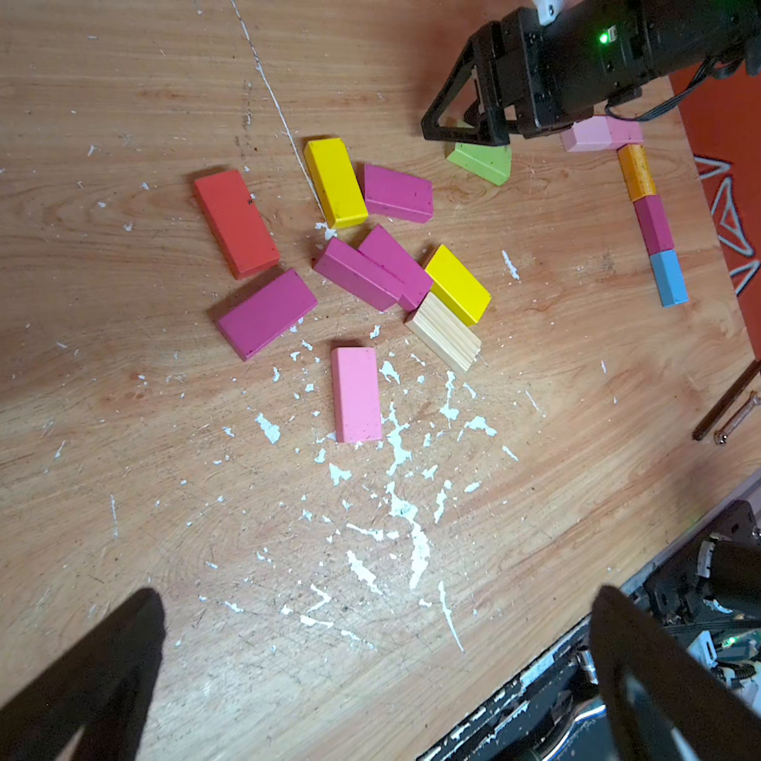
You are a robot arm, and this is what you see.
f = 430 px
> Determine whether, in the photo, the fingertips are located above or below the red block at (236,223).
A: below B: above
A
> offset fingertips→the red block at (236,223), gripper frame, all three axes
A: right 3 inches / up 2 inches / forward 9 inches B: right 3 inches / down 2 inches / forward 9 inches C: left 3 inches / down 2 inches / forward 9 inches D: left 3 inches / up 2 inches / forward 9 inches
D
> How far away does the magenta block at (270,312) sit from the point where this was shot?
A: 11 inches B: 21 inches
A
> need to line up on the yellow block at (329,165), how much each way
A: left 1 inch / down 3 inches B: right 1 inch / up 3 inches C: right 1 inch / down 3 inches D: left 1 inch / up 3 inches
D
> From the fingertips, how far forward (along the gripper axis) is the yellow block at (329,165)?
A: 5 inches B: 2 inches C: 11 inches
C
